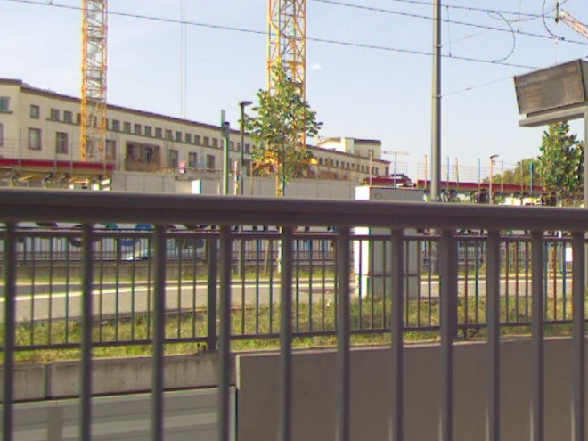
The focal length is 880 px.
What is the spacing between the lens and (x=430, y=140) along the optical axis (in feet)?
90.5

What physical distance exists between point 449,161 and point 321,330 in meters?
43.8

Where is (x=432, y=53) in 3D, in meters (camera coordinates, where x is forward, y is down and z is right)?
(27.66, -5.13, 4.44)

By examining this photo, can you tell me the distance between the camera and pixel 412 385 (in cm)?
827

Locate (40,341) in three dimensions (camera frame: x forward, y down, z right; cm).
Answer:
(849, 108, -228)

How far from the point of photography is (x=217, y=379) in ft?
24.9

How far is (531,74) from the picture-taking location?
13.3 meters

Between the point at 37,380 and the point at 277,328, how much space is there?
111 inches

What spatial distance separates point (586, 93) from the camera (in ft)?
40.8

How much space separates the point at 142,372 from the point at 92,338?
477 mm

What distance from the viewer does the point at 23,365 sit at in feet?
22.9

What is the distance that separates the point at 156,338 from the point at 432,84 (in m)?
21.6

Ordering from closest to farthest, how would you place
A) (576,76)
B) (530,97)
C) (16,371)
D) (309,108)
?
(16,371) < (576,76) < (530,97) < (309,108)

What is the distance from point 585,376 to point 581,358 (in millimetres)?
214

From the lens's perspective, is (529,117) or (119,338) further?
(529,117)

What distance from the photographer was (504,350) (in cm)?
865

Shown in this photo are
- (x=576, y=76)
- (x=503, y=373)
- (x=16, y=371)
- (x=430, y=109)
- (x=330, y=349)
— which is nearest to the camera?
(x=16, y=371)

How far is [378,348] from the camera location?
806cm

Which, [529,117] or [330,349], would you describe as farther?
[529,117]

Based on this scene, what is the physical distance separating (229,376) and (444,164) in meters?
44.6

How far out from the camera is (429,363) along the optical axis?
828 cm

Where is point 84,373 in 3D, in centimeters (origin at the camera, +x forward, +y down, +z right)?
(717, 115, -161)

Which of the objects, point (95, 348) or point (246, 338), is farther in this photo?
point (246, 338)
